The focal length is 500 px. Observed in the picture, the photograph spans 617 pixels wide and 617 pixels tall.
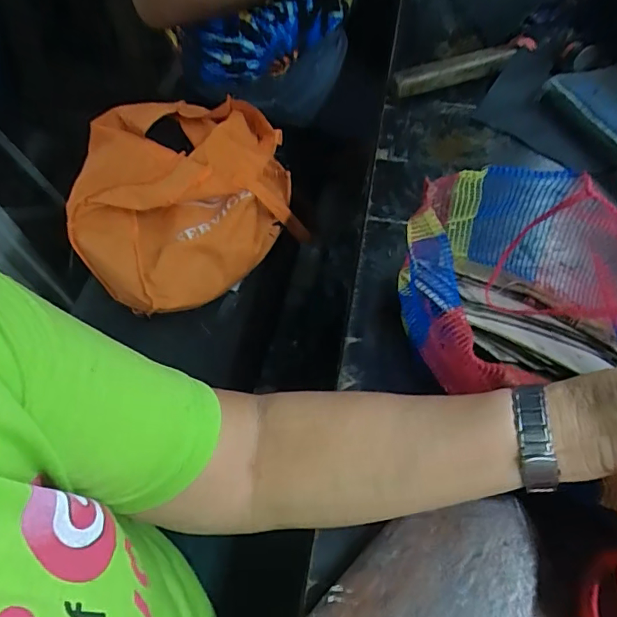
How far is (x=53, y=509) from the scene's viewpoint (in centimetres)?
20.5

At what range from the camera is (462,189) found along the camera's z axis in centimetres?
34.2

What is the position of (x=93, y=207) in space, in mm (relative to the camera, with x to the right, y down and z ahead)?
(-299, -141, 688)

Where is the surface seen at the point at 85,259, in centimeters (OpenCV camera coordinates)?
(-30.1, -6.6, 66.9)

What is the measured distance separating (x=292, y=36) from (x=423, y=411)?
73.5 centimetres

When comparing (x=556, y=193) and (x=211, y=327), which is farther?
(x=211, y=327)

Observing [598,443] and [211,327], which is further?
[211,327]

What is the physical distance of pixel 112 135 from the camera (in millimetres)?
767

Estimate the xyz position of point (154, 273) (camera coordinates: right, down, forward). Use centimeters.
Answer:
(-19.4, -4.5, 62.2)

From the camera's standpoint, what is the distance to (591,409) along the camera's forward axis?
0.26 metres

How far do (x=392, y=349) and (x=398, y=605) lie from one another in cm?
18.2

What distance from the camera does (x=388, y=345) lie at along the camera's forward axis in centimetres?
41.2

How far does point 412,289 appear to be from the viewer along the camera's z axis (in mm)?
387

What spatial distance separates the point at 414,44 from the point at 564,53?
6.82 inches

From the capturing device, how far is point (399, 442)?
0.952 ft

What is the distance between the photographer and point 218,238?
2.162ft

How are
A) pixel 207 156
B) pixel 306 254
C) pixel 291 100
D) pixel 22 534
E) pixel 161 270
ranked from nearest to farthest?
1. pixel 22 534
2. pixel 161 270
3. pixel 207 156
4. pixel 291 100
5. pixel 306 254

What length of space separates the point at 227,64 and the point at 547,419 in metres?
0.79

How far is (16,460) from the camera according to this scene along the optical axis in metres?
0.20

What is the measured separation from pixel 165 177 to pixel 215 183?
0.304ft

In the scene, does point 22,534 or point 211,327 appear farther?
point 211,327

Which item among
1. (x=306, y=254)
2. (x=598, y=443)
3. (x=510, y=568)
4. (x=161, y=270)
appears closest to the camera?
(x=598, y=443)

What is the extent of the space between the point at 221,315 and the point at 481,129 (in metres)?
0.40
